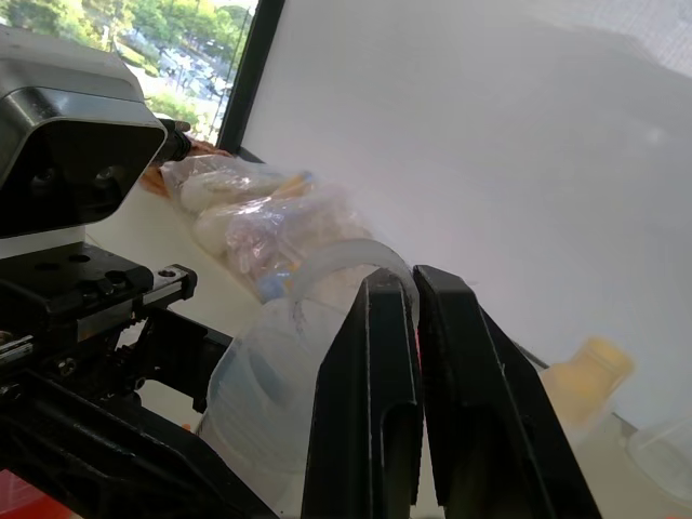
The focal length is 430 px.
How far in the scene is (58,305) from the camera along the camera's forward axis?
0.11 m

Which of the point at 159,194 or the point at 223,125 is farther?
the point at 223,125

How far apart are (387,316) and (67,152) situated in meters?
0.09

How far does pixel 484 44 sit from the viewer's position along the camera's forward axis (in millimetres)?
634

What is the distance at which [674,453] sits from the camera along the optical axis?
1.675 feet

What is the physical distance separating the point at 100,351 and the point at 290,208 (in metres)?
0.45

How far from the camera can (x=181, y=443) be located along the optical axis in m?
0.09

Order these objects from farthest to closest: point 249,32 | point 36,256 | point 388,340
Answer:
point 249,32, point 36,256, point 388,340

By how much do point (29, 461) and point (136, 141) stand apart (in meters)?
0.08

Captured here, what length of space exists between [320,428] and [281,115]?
827 millimetres

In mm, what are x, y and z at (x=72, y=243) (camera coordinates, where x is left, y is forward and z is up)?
(87, 138, 5)

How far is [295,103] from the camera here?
2.652 feet

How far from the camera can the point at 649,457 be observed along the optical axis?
1.511 ft

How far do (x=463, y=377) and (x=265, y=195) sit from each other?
526 millimetres

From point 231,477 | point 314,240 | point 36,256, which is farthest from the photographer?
point 314,240

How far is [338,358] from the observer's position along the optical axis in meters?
0.07

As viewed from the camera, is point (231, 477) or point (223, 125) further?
point (223, 125)

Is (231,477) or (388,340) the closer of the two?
(388,340)

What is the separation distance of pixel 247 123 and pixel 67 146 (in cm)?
80.7

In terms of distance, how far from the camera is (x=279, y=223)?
0.54 meters

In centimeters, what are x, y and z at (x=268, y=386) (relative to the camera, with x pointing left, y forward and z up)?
(1.8, 10.8, -3.2)

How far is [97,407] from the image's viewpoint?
9.8 centimetres

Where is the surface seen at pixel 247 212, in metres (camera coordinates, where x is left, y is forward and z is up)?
(0.113, 0.523, 0.057)
